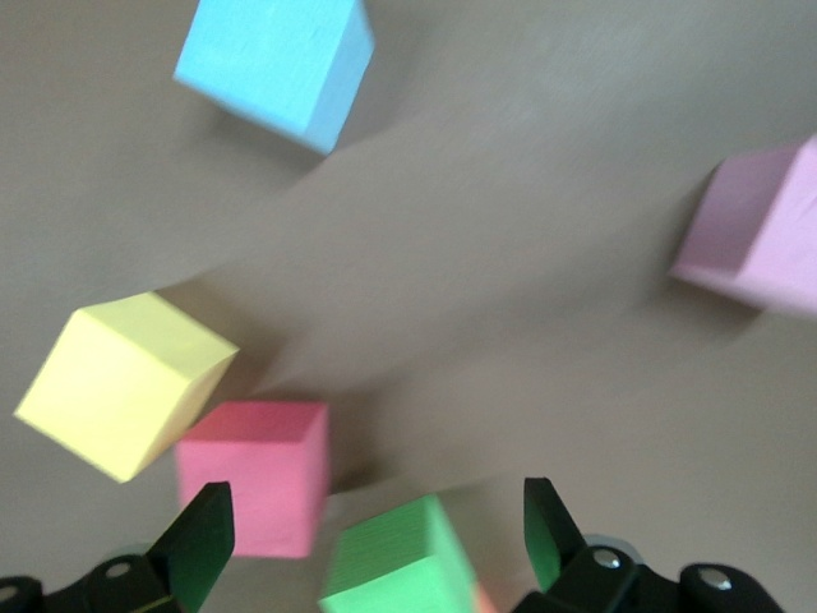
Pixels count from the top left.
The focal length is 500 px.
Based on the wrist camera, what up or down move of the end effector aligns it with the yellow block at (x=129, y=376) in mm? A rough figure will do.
up: 22 mm
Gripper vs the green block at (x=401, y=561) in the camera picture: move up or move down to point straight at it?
down
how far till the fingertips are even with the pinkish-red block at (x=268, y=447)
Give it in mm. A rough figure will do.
63 mm
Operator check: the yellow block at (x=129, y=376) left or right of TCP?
left
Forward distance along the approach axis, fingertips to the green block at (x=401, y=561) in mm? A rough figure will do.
67 mm
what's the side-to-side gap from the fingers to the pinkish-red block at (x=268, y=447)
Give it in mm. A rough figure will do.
left: 54 mm
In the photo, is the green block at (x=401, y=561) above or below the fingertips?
below
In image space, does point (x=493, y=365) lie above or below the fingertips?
above
